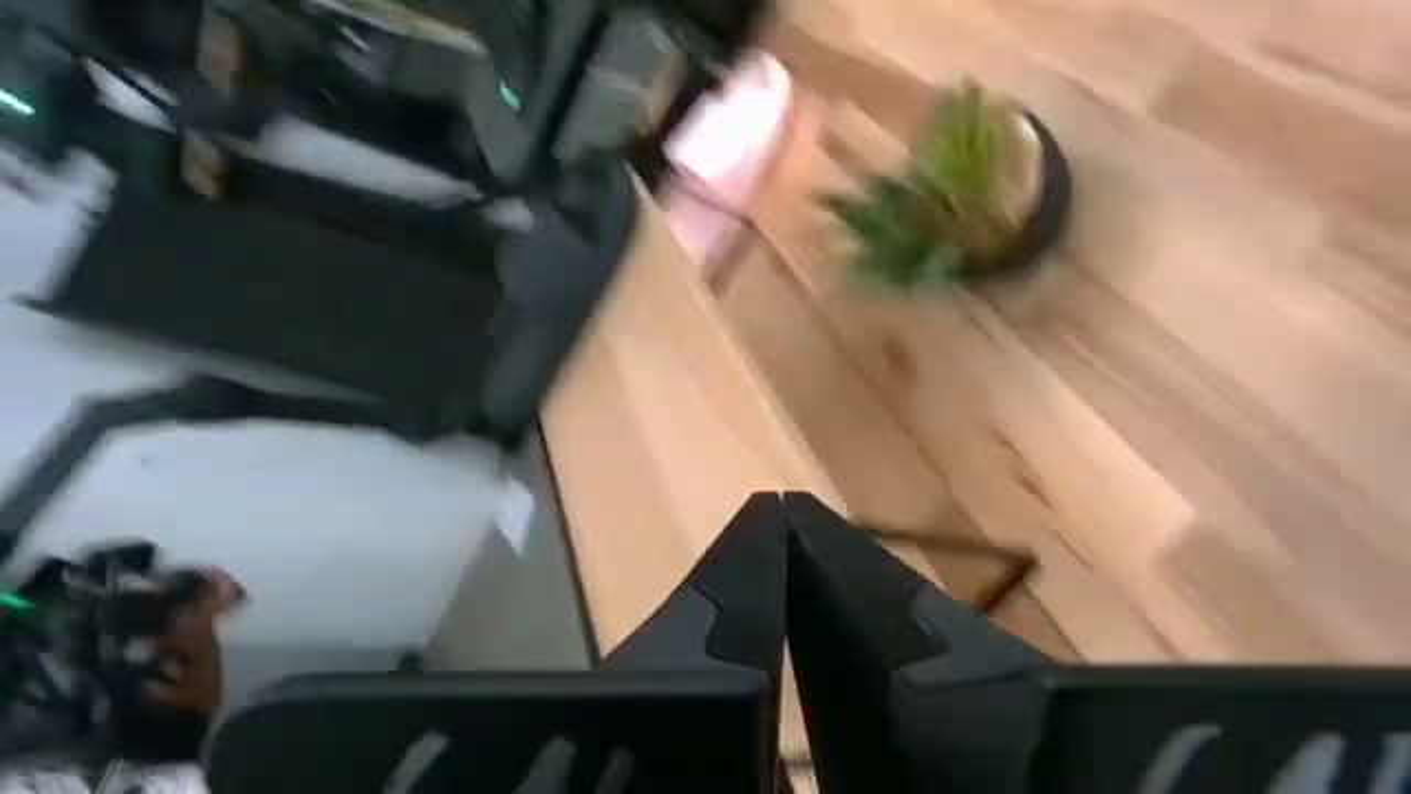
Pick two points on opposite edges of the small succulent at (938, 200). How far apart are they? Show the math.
Real span ≈ 10.7 cm
Edges: (854, 274), (1011, 139)
Span in the image = √((1011 - 854)² + (274 - 139)²) = 207 px
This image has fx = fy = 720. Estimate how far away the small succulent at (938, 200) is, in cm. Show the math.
Distance from the camera = focal length × real span / span in the image = 720 × 10.7 / 207 = 37.2 cm
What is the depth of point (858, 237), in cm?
40.2
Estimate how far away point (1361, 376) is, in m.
0.29
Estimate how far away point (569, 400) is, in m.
0.56
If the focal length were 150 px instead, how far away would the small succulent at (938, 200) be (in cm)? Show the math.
Distance from the camera = focal length × real span / span in the image = 150 × 10.7 / 207 = 7.8 cm
